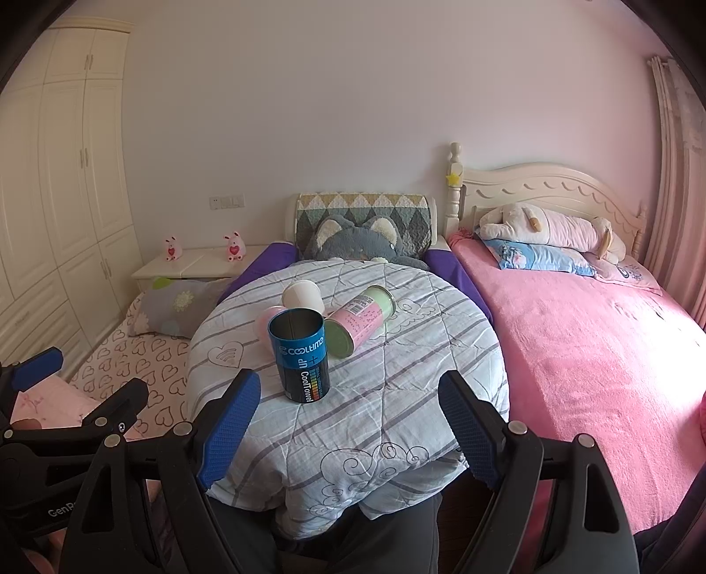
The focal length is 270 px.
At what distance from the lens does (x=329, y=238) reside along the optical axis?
1208mm

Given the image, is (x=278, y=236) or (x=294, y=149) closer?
(x=294, y=149)

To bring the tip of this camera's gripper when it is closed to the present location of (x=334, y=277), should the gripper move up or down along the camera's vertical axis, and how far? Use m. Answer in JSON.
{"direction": "up", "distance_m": 0.098}

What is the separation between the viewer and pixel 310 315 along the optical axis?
0.333 meters

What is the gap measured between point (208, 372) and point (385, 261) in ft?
2.974

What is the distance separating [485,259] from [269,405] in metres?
1.130

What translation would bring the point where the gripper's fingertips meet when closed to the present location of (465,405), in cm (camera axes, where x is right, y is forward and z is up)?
(4.2, -4.1, -0.1)

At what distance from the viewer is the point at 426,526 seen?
0.311 meters

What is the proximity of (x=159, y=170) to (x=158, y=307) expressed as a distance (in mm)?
1026

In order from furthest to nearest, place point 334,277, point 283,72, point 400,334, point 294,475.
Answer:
point 283,72, point 334,277, point 400,334, point 294,475

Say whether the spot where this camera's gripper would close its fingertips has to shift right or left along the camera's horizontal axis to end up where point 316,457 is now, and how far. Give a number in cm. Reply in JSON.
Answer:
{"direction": "left", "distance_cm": 3.6}

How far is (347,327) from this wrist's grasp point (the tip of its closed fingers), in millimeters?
255

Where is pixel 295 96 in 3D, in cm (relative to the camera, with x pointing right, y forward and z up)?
(-28.0, 113.2, 111.1)

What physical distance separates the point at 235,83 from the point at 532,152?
5.745 feet

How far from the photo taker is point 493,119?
1.061 metres

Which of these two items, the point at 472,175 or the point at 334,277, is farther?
the point at 472,175

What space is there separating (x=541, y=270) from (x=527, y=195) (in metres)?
0.510

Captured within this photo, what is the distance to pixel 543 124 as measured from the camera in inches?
39.33

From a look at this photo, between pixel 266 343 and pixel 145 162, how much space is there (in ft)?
6.374

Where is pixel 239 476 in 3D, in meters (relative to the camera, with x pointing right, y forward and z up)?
(-0.156, 0.314, -0.250)

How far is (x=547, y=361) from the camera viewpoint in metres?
0.571

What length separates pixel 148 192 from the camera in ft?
4.805

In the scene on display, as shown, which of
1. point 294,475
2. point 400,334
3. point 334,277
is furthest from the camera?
point 334,277

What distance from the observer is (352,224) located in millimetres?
1195

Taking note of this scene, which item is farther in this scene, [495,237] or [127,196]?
[127,196]

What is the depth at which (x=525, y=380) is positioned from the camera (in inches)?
22.38

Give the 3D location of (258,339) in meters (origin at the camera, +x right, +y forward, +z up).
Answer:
(-0.152, 0.447, -0.062)
